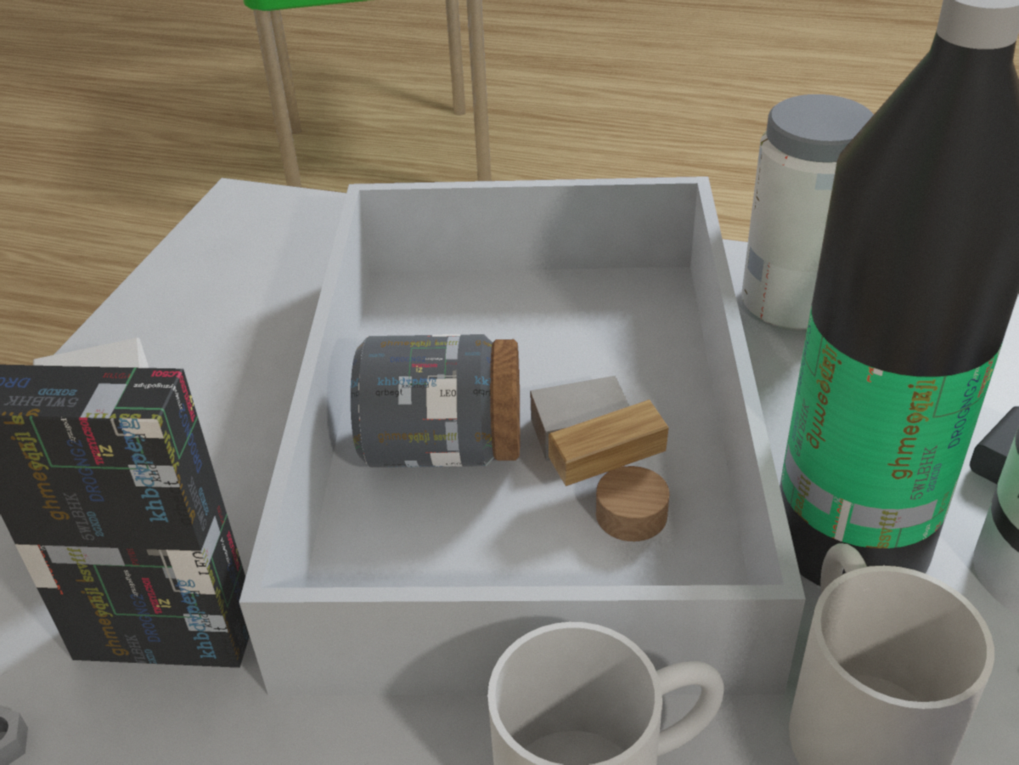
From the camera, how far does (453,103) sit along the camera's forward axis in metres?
2.511

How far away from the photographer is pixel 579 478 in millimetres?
627

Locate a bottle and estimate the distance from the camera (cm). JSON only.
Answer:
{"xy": [909, 301], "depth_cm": 46.4}

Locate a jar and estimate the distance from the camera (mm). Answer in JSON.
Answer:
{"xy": [436, 400], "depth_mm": 618}

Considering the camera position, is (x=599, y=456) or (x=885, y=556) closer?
(x=885, y=556)

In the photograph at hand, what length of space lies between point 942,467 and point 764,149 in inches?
10.35

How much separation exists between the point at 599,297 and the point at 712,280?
0.111 meters

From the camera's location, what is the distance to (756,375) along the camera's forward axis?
73.1 cm

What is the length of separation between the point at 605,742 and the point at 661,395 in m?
0.257

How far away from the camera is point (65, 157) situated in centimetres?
243.9

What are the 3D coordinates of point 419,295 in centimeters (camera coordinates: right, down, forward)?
(-6.7, -6.5, 81.0)

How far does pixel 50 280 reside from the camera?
6.788 ft

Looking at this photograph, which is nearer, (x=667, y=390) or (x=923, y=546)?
(x=923, y=546)

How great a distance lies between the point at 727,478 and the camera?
0.654 metres

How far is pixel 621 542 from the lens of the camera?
0.619 m

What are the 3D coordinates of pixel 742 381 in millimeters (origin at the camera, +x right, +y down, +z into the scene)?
(131, -1, 612)

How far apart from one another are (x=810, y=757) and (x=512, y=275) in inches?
17.02

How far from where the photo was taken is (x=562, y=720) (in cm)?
52.2

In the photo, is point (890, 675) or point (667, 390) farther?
point (667, 390)
